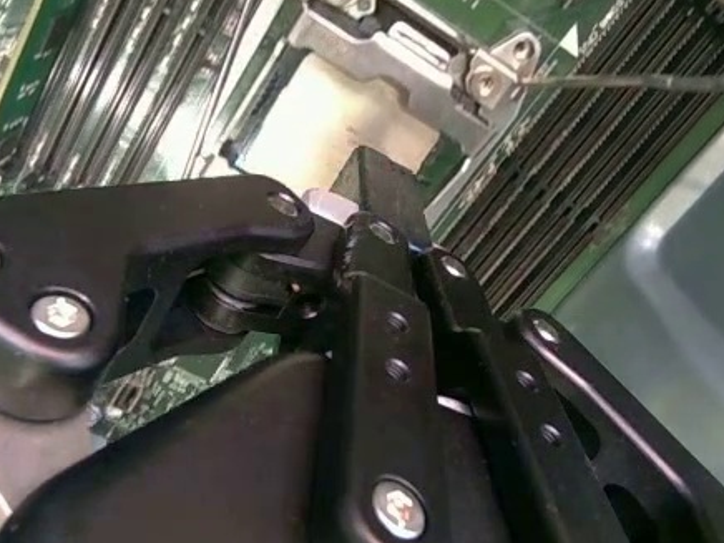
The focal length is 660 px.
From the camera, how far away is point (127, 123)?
18.0cm

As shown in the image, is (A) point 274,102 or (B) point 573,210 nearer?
(A) point 274,102

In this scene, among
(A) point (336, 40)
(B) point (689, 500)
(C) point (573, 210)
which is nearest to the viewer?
(B) point (689, 500)

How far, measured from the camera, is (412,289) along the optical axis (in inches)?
4.51

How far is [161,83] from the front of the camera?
0.575 feet

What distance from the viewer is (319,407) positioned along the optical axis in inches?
3.16

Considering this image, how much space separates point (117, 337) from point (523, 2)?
0.145 metres

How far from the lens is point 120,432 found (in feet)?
0.789

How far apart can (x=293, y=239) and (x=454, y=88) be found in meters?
0.090

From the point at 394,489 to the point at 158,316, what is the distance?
0.162 ft

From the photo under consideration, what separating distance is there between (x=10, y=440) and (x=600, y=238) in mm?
183

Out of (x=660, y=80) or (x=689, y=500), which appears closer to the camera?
(x=689, y=500)

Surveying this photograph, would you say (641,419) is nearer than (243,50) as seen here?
Yes

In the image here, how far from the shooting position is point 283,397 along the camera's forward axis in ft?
0.261

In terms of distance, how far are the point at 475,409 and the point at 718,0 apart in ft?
0.431

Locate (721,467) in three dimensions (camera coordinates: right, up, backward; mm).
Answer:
(79, -43, -150)

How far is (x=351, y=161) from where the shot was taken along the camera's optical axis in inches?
6.39

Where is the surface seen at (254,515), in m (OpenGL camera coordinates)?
(-0.010, -0.023, -0.064)

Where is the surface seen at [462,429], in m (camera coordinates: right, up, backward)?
(0.014, -0.022, -0.093)

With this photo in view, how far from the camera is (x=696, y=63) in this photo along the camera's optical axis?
0.179 metres

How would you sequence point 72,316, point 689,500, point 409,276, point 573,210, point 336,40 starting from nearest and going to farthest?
point 72,316
point 689,500
point 409,276
point 336,40
point 573,210

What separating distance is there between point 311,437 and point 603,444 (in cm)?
5.5

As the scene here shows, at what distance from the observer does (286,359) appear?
0.086 m
